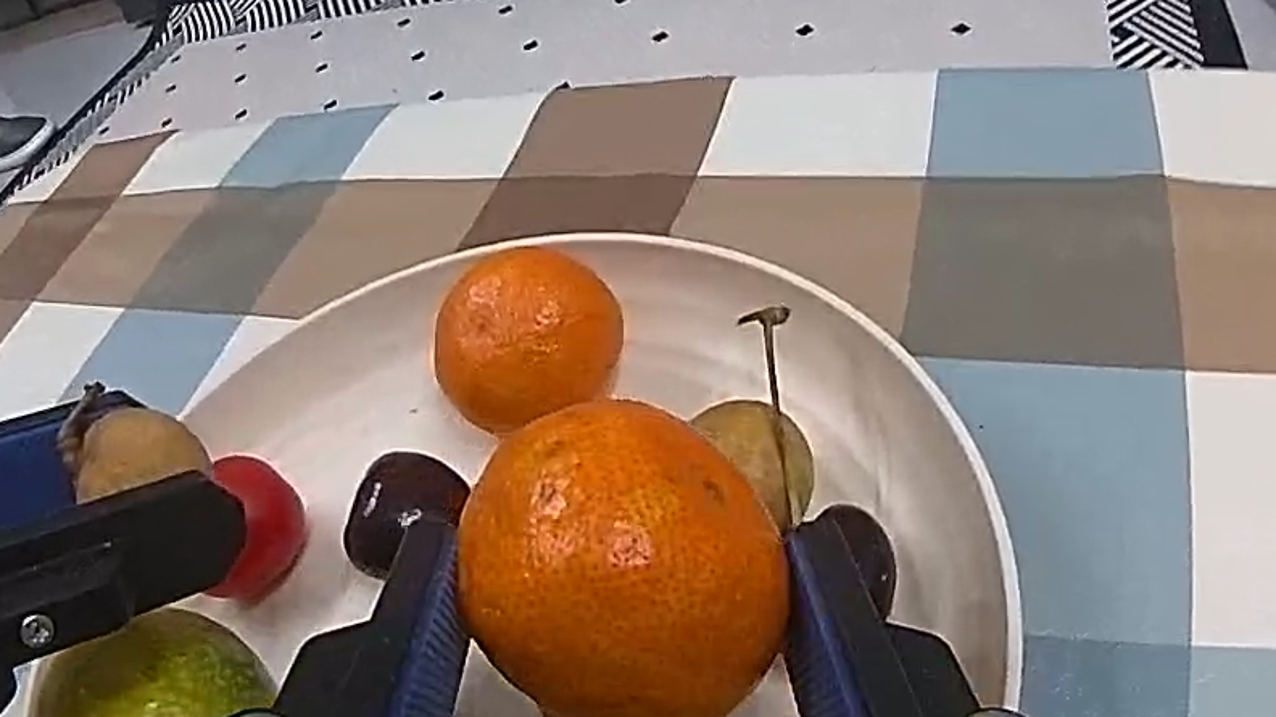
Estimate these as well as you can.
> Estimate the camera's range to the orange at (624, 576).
100mm
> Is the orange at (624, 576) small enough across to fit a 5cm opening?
yes
